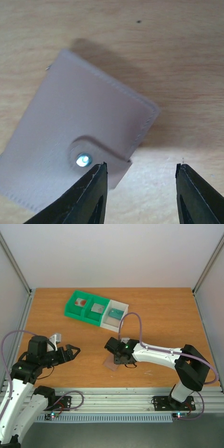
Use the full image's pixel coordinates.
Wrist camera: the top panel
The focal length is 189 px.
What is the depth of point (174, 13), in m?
0.13
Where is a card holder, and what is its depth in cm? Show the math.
Position in the image: (79, 133)
Edge pixels: (37, 211), (111, 77)
Apparent size = sqrt((111 - 37)^2 + (211 - 77)^2) = 153 px
Real size ≈ 10.2 cm
Distance from the camera = focal length * real size / apparent size = 189 * 10.2 / 153 = 12.6 cm
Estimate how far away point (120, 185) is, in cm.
14.6
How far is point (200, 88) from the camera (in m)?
0.14
